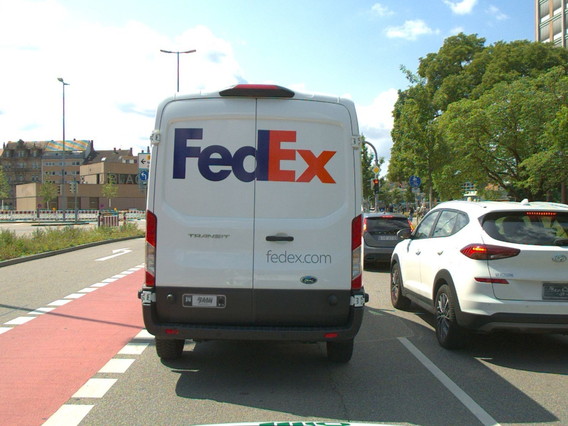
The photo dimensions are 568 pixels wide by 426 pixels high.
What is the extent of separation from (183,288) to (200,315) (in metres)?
0.26

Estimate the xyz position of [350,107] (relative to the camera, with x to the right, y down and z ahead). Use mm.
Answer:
(583, -889, 5056)

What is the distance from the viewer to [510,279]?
239 inches

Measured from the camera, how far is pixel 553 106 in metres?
29.3

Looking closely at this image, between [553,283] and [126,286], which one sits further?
[126,286]

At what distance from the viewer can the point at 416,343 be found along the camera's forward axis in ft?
22.4

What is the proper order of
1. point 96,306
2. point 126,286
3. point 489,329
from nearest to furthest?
point 489,329
point 96,306
point 126,286

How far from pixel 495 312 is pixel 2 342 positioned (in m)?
5.37

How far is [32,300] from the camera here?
933 centimetres

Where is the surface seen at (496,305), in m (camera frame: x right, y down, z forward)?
(2.13, 0.88, 5.80)

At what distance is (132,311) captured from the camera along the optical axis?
8471mm

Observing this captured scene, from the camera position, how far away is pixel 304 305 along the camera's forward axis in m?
4.79

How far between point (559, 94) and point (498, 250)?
3059 cm

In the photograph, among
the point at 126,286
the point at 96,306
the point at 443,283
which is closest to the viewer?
the point at 443,283

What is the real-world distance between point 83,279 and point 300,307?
857 cm

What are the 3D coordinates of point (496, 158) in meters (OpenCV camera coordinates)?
(11.89, -2.89, 32.33)

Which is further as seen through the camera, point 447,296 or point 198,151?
point 447,296

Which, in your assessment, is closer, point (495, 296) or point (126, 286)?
point (495, 296)

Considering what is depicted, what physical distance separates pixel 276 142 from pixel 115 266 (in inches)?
419

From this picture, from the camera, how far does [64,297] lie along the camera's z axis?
31.8 feet

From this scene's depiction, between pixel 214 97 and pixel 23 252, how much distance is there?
13072 millimetres

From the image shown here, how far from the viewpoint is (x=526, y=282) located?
5.88m

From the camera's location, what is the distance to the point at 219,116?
195 inches
